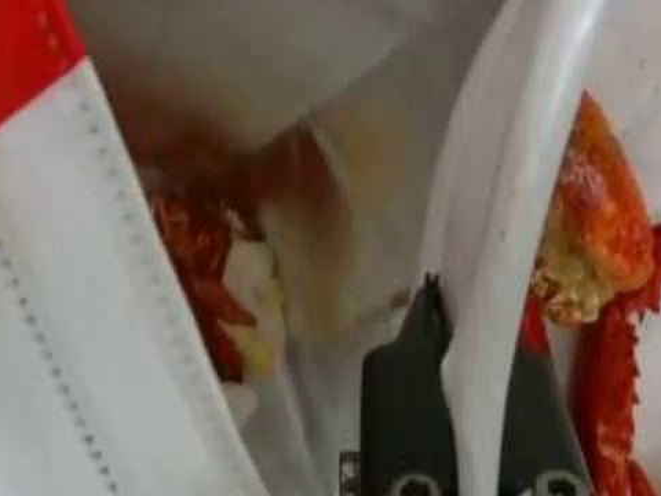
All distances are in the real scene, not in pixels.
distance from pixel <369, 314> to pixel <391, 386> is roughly 27 cm
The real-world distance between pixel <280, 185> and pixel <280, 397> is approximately 10 cm.
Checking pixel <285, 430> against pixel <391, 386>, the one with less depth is pixel <391, 386>.
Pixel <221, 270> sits 39 cm from the camera.
